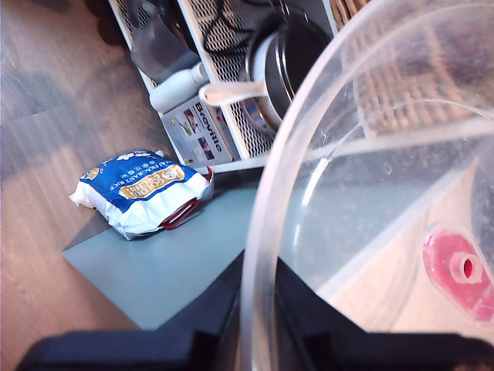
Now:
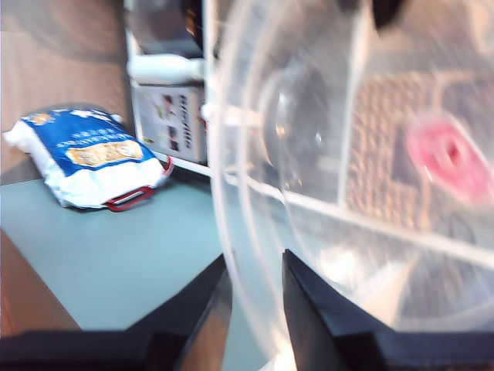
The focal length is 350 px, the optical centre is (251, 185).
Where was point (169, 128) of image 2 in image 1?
[199, 140]
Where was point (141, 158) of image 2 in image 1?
[184, 176]
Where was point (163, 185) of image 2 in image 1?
[211, 196]
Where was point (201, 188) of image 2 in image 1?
[247, 187]
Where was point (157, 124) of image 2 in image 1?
[189, 142]
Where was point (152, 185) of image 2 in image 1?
[199, 197]
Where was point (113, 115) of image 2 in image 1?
[155, 152]
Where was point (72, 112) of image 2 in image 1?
[117, 159]
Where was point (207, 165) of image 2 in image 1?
[240, 157]
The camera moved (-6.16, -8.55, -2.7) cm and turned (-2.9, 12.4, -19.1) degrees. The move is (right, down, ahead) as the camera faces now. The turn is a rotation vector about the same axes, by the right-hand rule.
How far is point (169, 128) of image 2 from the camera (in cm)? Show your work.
Same point in image 1: (199, 140)
Lens distortion: small
With the camera's turn undone = (199, 140) rotated by (2.9, -12.4, 19.1) degrees = (141, 91)
Parallax in y = 91 − 128 = -37 px
Pixels from centre = 91 − 185 = -94 px
Depth = (focal length × move down − pixels from centre × move ahead) ÷ parallax = (350 × (-8.55) − (-94) × (-2.7)) ÷ (-37) = (-2992.5 − 253.8) ÷ (-37) = -3246.3 ÷ (-37) = 87.7 cm
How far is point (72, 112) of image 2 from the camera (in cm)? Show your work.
Same point in image 1: (117, 159)
Lens distortion: small
With the camera's turn undone = (117, 159) rotated by (2.9, -12.4, 19.1) degrees = (42, 76)
Parallax in y = 76 − 112 = -36 px
Pixels from centre = 76 − 185 = -109 px
Depth = (focal length × move down − pixels from centre × move ahead) ÷ parallax = (350 × (-8.55) − (-109) × (-2.7)) ÷ (-36) = (-2992.5 − 294.3) ÷ (-36) = -3286.8 ÷ (-36) = 91.3 cm
